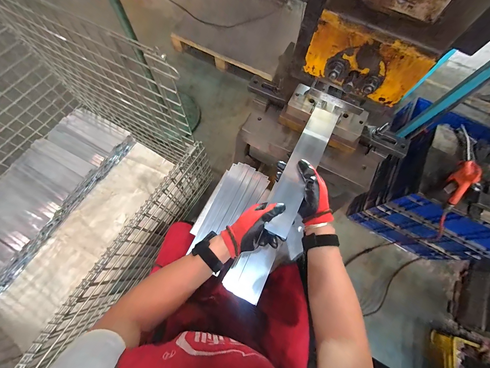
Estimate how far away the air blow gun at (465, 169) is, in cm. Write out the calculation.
Edges: (463, 125), (449, 209)
Real size ~ 24.6 cm
Apparent size = sqrt((463 - 449)**2 + (209 - 125)**2) = 85 px
Focal length ~ 210 px
Distance from the camera = focal length * real size / apparent size = 210 * 24.6 / 85 = 60.8 cm
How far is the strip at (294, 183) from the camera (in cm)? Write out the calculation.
Edges: (324, 109), (270, 232)
Real size ~ 29.5 cm
Apparent size = sqrt((324 - 270)**2 + (232 - 109)**2) = 134 px
Distance from the camera = focal length * real size / apparent size = 210 * 29.5 / 134 = 46.2 cm
